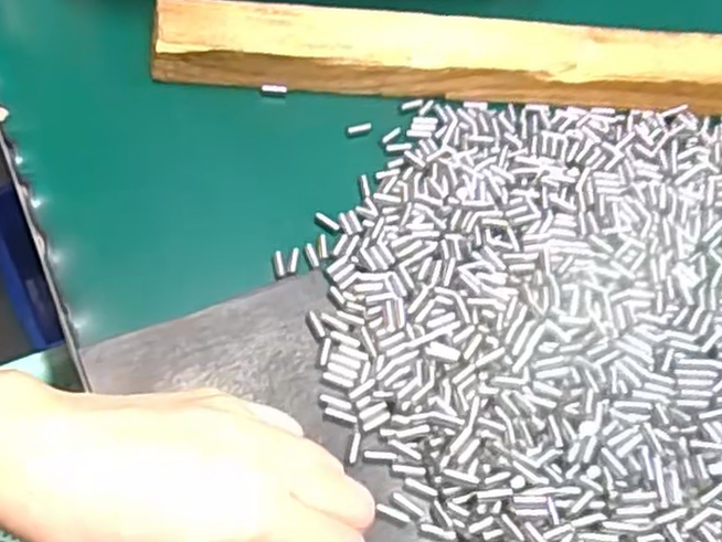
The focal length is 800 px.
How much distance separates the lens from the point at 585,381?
327 millimetres

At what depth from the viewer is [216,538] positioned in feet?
0.728

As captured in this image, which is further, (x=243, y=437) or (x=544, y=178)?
(x=544, y=178)

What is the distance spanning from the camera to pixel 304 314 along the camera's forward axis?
13.48 inches

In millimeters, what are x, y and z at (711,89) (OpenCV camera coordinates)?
(179, -92, 448)

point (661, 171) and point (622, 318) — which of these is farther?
point (661, 171)

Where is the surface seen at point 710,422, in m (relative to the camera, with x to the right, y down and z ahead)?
(0.137, 0.062, 0.334)

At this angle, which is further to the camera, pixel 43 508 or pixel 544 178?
pixel 544 178

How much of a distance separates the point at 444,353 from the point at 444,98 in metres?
0.161

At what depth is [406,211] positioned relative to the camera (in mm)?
377

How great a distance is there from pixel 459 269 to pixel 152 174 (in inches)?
7.38

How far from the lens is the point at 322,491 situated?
9.79 inches

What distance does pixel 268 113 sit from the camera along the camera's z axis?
42.8 cm

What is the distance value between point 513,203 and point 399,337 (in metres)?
0.095

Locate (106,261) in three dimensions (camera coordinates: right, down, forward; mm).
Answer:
(-148, -5, 451)

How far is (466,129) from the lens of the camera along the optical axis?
1.371 ft

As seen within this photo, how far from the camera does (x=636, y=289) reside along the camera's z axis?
0.370m

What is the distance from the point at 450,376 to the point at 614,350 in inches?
2.82

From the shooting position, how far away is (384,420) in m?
0.317

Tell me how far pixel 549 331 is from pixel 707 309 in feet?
0.269

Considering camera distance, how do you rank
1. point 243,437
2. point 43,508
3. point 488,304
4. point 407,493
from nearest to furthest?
point 43,508 → point 243,437 → point 407,493 → point 488,304

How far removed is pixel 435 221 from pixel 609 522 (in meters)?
0.148

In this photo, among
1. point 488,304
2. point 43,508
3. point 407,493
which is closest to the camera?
point 43,508
